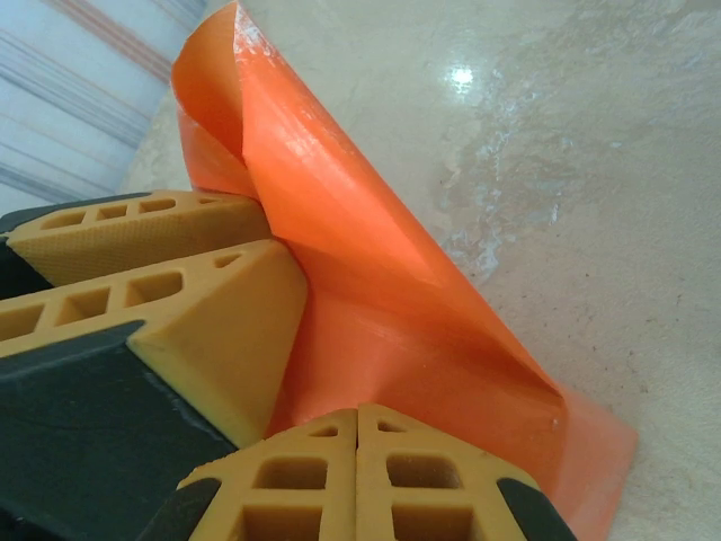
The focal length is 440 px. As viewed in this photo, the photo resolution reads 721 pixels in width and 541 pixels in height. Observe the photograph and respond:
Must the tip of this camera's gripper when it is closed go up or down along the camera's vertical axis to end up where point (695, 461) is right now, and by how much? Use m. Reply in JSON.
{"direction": "down", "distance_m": 0.044}

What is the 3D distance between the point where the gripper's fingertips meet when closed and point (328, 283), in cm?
3.1

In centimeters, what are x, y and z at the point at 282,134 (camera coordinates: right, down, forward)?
(-1.4, -2.4, 7.9)

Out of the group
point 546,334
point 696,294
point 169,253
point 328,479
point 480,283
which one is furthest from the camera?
point 480,283

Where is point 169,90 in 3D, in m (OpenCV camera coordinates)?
(-0.259, -0.244, 0.607)

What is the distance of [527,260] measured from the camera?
242 millimetres

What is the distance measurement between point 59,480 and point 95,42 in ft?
2.19

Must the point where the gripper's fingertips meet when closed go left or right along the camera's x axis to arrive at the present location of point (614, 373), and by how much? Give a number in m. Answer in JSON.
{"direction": "right", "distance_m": 0.117}

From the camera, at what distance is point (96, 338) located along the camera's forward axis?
68 mm

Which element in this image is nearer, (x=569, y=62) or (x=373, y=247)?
(x=373, y=247)

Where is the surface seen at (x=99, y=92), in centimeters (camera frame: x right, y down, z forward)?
(-34.6, -23.4, 59.0)

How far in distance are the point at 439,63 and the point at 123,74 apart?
0.49m

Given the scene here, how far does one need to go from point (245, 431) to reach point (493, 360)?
5.0 cm

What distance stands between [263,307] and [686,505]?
193 millimetres

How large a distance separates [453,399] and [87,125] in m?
0.67

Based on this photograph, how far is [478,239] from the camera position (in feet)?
0.86

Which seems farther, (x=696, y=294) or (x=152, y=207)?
(x=696, y=294)

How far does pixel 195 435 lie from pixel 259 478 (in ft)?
0.06

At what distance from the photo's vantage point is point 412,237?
7.7cm

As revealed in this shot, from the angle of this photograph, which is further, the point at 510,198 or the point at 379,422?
the point at 510,198

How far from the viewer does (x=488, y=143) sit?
0.918 feet

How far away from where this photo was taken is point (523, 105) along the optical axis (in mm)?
273

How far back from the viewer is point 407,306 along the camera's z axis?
3.41 inches

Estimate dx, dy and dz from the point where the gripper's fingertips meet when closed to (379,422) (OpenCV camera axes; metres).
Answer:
(0.003, -0.005, -0.011)

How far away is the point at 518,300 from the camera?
0.24m

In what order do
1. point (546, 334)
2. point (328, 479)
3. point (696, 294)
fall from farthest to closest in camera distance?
1. point (546, 334)
2. point (696, 294)
3. point (328, 479)

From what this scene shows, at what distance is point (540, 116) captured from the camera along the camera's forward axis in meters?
0.26
